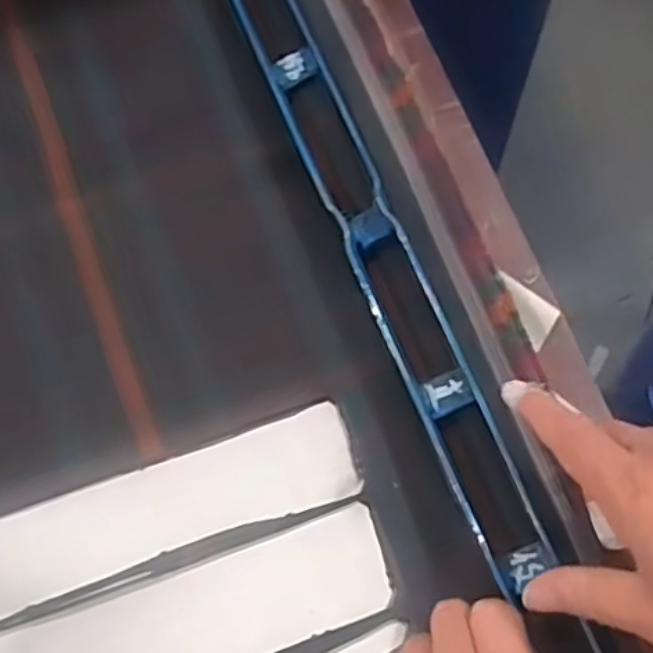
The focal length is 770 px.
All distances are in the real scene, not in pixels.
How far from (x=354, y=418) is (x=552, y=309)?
0.129m

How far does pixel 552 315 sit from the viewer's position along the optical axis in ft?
1.399

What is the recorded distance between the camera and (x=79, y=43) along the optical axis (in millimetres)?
485

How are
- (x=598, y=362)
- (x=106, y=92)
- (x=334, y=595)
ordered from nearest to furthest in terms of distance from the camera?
(x=334, y=595)
(x=106, y=92)
(x=598, y=362)

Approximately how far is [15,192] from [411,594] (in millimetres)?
308

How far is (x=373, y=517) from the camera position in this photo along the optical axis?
1.279ft

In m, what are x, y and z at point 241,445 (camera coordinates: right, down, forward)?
(-0.042, 0.062, 0.403)

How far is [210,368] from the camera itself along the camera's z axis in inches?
16.26

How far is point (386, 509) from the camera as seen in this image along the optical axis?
39.0 cm

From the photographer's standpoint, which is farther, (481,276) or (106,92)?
(106,92)

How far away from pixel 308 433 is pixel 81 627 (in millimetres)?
137

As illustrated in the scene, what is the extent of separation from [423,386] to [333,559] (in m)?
0.096

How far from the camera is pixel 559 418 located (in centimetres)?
32.0

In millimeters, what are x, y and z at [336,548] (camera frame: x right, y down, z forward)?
(5, 110, 380)

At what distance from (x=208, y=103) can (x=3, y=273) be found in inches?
5.86

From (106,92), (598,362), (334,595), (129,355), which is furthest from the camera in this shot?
(598,362)

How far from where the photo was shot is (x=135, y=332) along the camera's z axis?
1.375 ft

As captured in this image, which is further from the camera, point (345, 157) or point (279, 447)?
point (345, 157)

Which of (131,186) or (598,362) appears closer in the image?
(131,186)

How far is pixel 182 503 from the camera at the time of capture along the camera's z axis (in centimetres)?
39.0

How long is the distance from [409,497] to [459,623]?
0.071m

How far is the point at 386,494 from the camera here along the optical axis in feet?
1.285

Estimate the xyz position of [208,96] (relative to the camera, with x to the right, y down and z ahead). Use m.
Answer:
(-0.067, -0.134, 0.468)
